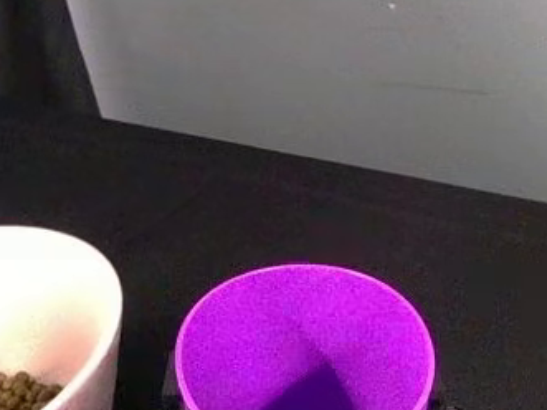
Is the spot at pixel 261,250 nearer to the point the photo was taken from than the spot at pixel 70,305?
No.
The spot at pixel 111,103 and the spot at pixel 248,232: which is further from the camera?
spot at pixel 111,103
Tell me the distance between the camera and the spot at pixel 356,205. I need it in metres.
0.406
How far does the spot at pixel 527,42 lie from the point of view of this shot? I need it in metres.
0.636
